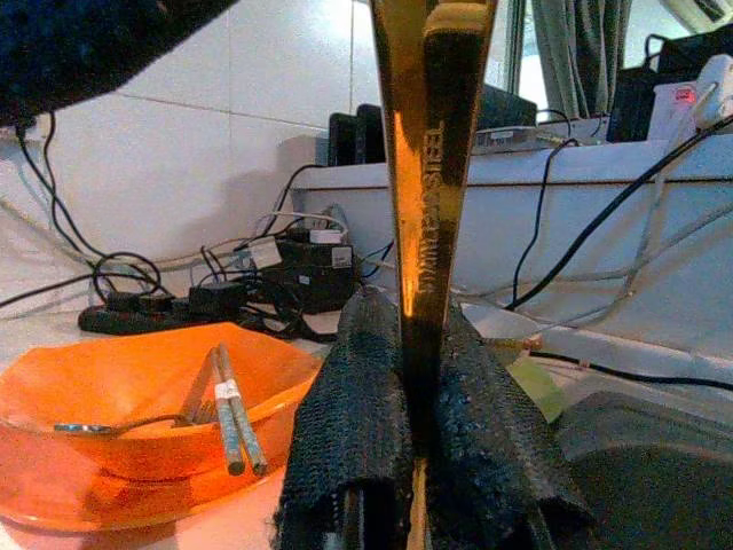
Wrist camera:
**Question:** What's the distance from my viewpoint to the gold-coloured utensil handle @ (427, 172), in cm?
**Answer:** 6.0 cm

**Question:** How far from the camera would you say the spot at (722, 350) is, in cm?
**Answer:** 39.9 cm

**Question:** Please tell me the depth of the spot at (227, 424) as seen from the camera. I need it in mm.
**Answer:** 221 mm

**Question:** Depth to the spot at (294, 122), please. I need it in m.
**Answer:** 0.875 m

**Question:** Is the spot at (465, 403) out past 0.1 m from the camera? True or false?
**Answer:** false

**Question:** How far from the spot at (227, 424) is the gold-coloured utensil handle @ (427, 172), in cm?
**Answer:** 19.7 cm

